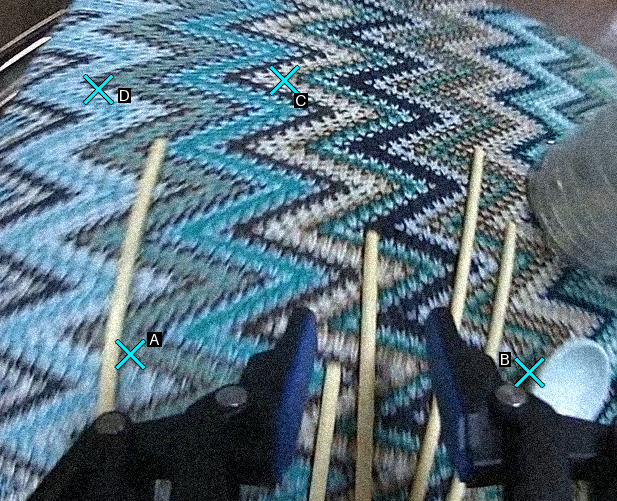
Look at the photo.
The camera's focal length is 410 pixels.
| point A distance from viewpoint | 13.7 cm |
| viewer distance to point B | 16.4 cm |
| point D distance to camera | 16.7 cm |
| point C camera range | 18.8 cm |
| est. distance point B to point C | 18.2 cm |
